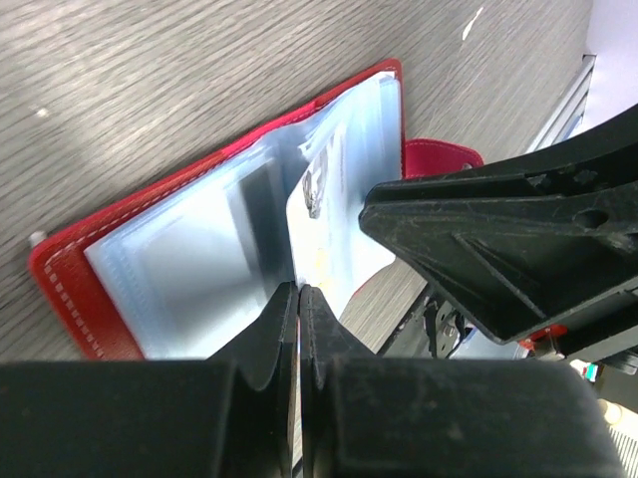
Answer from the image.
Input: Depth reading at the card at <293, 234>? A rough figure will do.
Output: Roughly 5 inches
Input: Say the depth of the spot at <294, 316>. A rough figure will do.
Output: Roughly 4 inches
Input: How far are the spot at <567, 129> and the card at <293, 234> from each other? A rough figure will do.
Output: Roughly 20 inches
